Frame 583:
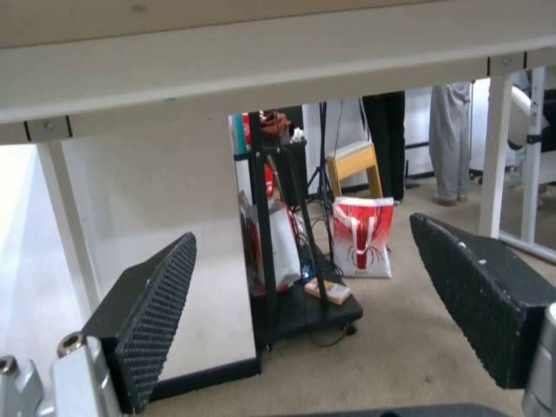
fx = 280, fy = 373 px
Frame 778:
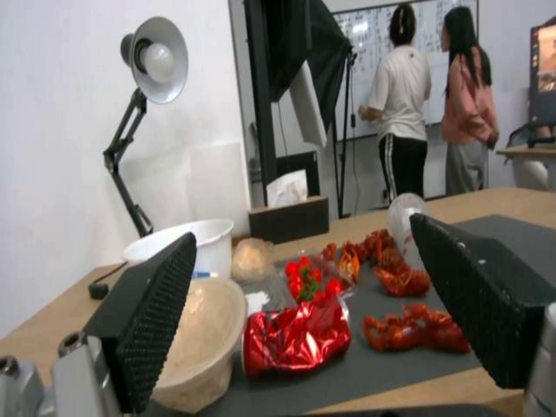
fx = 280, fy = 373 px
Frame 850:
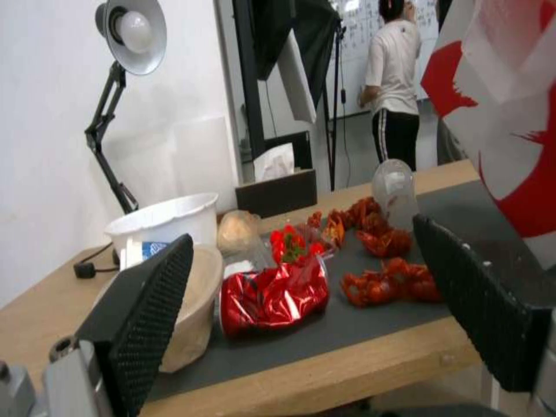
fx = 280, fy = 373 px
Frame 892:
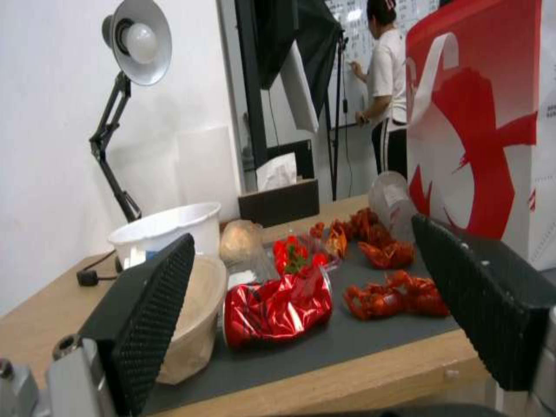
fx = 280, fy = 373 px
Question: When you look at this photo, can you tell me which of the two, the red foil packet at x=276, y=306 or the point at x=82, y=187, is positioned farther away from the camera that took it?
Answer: the point at x=82, y=187

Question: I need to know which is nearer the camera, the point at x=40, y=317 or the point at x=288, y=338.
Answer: the point at x=288, y=338

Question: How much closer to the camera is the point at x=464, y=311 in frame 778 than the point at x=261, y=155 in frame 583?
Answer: 88.1 centimetres

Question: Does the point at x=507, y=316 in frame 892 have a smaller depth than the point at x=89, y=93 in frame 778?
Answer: yes

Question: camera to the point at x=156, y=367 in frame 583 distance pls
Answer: 8.9 centimetres

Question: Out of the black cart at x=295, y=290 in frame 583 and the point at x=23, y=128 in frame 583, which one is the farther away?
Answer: the black cart at x=295, y=290 in frame 583

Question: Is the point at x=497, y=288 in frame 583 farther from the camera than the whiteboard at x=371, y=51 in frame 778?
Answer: no

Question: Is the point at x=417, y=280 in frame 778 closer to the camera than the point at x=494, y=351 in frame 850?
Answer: no

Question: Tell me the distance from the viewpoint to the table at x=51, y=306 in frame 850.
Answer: 52.8 centimetres

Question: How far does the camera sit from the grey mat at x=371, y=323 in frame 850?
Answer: 31.4 centimetres

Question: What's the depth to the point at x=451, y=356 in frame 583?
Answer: 93.0 centimetres

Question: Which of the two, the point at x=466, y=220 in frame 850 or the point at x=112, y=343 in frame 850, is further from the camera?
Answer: the point at x=466, y=220 in frame 850

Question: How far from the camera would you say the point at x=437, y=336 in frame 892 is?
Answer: 29.5 centimetres

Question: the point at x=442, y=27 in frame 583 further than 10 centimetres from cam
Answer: yes

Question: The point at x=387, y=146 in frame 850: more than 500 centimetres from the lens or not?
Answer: no

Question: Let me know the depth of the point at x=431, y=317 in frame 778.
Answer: 32.7 centimetres

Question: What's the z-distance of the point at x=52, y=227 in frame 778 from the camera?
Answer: 82.2 centimetres

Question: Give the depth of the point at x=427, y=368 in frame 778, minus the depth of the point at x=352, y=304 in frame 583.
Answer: -80.2 centimetres

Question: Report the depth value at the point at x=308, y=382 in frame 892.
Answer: 27.3 centimetres

